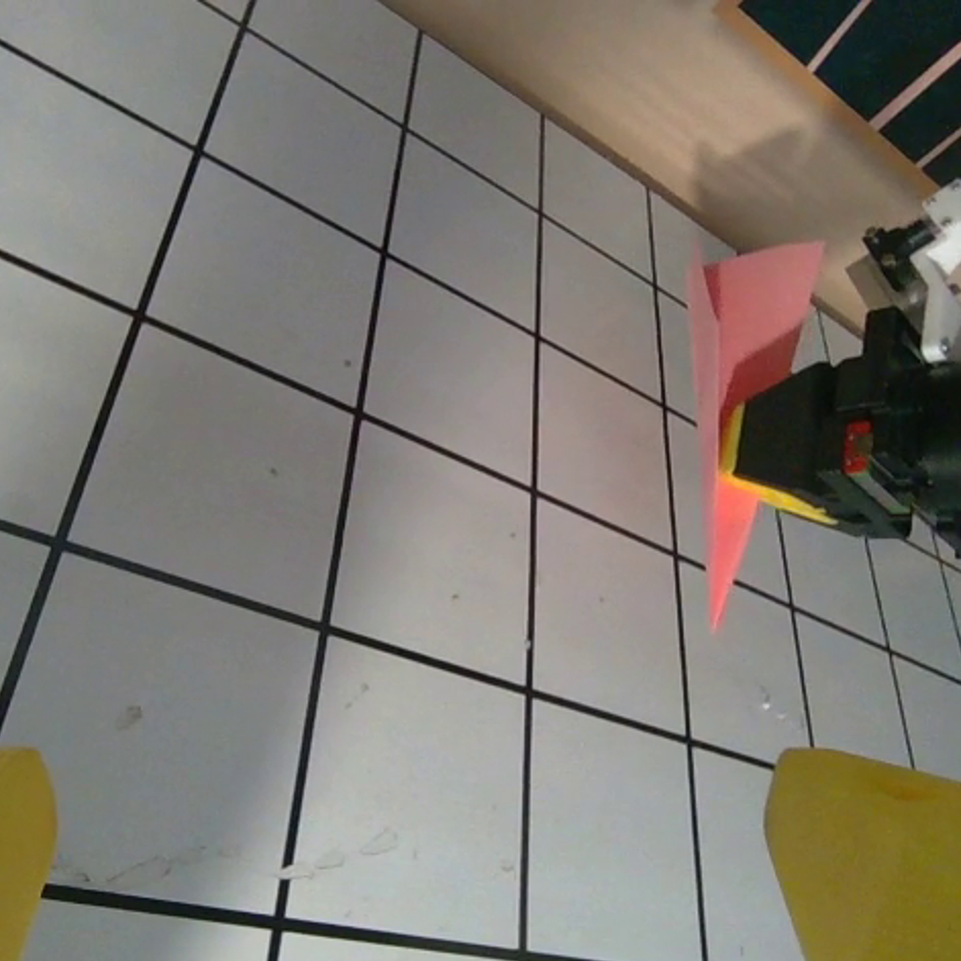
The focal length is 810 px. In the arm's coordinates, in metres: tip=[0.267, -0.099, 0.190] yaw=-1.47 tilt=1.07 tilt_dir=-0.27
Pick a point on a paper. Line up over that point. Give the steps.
Paper: pixel (747, 300)
Where the gripper would land: (51, 867)
Gap right in the picture ≈ 0.220 m
Gap up in the picture ≈ 0.228 m
Picture right, in the arm's axes = (cos(yaw), sin(yaw)) = (cos(-1.47), sin(-1.47)) = (0.101, -0.995)
Picture up, in the arm's axes = (-sin(yaw), cos(yaw)) = (0.995, 0.101)
Move = gap right × picture right + gap up × picture up = 0.220 × (0.101, -0.995) + 0.228 × (0.995, 0.101) = (0.249, -0.196) m
Goal = tip + move = (0.267, -0.099) + (0.249, -0.196) = (0.516, -0.295) m
Distance to move = √(0.249² + (-0.196)²) = 0.317 m
Lined up before the move (within 0.02 m)? 0.317 ≥ 0.02, so no
